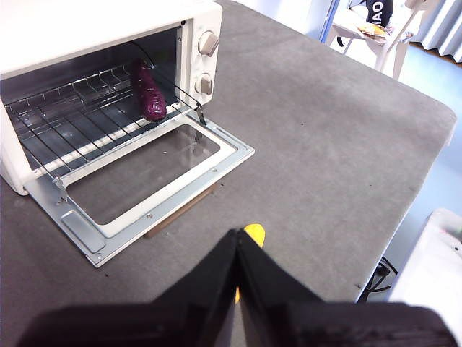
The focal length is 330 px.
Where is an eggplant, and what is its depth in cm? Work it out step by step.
Location: (149, 92)
Edges: (135, 96), (157, 86)
Span in pixels = √((157 - 135)² + (96 - 86)²) = 24 px
Actual span ≈ 4.0 cm
Distance from the camera = focal length · actual span / span in pixels = 330 · 4.0 / 24 = 55.0 cm
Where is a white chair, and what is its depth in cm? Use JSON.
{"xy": [390, 54], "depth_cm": 187.1}
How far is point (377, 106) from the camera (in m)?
0.77
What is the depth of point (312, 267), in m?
0.46
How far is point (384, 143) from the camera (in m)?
0.68
